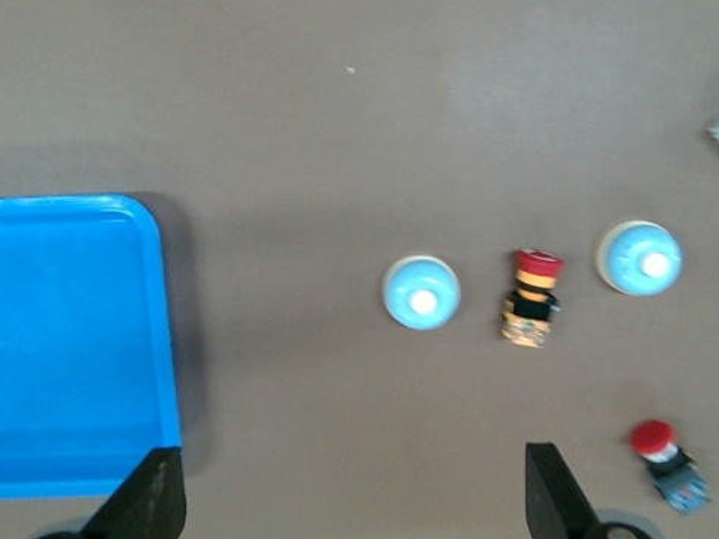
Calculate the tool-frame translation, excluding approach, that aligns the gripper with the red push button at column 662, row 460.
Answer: 0.248 metres to the right / 0.166 metres down.
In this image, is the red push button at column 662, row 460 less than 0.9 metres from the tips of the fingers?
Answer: Yes.
